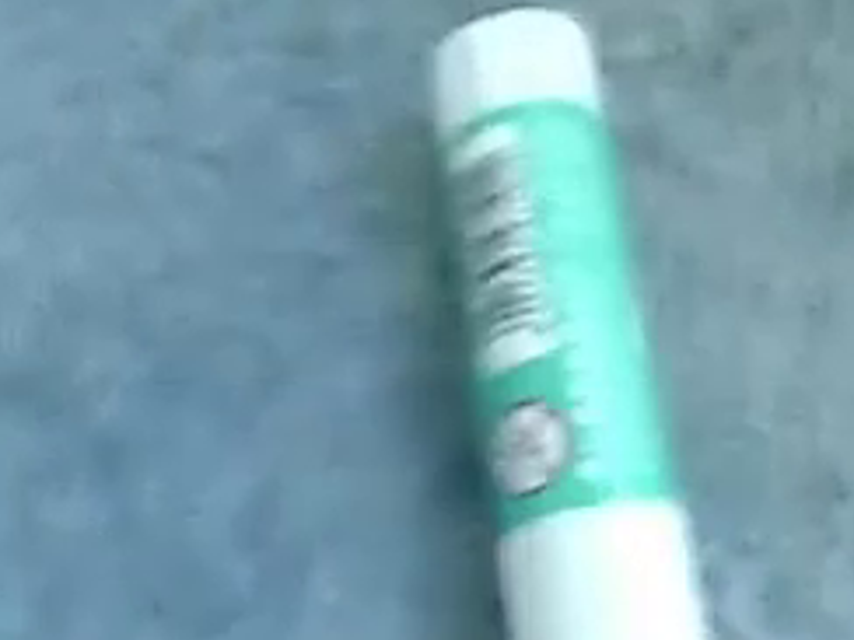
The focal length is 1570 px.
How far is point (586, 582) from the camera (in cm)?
15.8
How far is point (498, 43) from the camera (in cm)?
18.1
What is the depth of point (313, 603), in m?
0.175
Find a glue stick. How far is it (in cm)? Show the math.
Position in the image: (596, 536)
Edge pixels: (473, 389), (649, 363)
Size in the image = sqrt((649 - 473)^2 + (389 - 363)^2) = 178 px
True size ≈ 1.9 cm
Depth = focal length * true size / size in the image = 1570 * 1.9 / 178 = 16.8 cm
